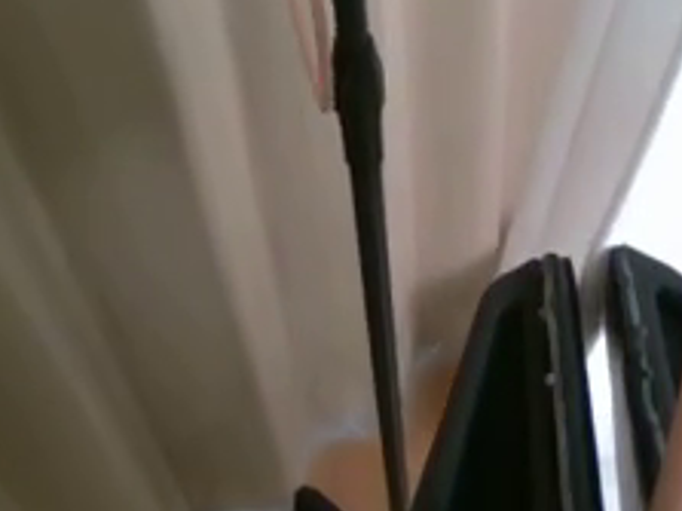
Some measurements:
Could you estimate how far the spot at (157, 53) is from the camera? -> ~79.9 cm
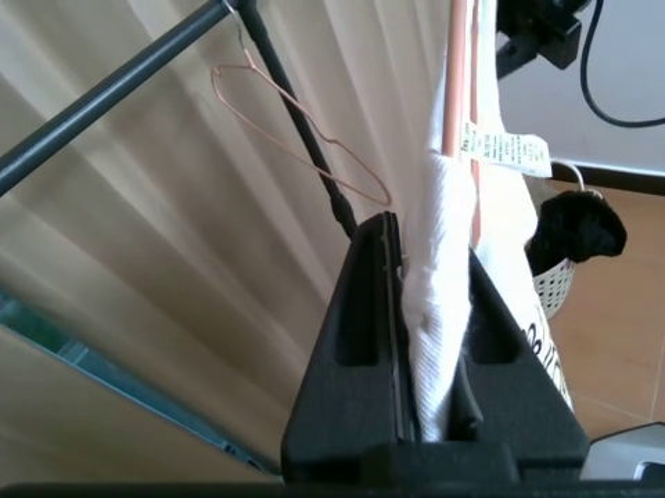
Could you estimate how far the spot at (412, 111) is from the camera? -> ~125.7 cm
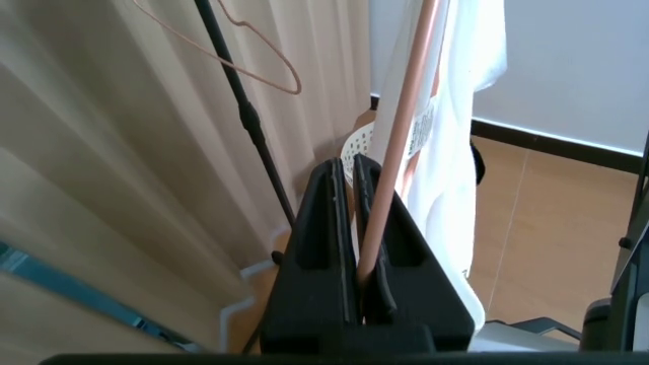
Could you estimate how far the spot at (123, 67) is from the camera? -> ~59.4 cm
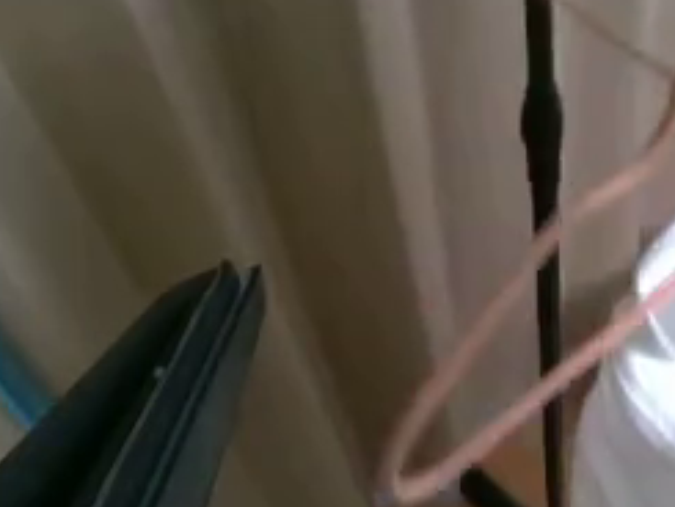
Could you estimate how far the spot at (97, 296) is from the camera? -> ~78.5 cm
